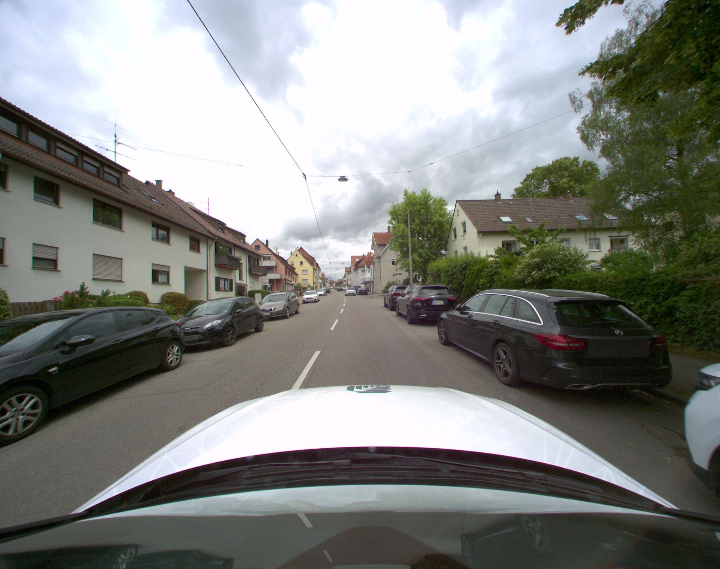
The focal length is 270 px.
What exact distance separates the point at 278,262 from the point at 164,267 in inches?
1680

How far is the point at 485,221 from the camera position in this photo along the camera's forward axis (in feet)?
90.9

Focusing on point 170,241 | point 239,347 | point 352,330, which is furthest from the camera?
point 170,241

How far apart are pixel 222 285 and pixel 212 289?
2126mm

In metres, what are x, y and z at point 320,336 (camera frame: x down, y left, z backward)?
(1.60, 1.37, -8.18)

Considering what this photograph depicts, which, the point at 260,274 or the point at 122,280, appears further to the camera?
the point at 260,274

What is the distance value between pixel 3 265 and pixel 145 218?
757 centimetres

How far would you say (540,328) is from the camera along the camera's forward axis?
3.49 metres

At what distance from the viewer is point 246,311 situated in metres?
9.29

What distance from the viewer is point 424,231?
33615 mm

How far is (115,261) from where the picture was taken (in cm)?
1432

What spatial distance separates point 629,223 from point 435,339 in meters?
20.7

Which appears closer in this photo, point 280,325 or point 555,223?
point 280,325

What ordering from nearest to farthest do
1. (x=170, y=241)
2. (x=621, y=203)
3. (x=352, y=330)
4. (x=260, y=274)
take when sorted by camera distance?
(x=352, y=330), (x=170, y=241), (x=621, y=203), (x=260, y=274)

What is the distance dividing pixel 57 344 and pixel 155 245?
16.7 metres

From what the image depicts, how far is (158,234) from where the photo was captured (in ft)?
58.0

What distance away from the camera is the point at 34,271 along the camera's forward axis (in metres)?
10.6

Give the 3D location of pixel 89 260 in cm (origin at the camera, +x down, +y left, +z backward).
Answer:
(-105, 1311, -1283)

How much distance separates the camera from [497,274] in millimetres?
12143

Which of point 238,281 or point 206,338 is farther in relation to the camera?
point 238,281

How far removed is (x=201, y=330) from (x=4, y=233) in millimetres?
9408

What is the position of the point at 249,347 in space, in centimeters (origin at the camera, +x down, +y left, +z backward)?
(172, 313, -732)

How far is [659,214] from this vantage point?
19.0 meters
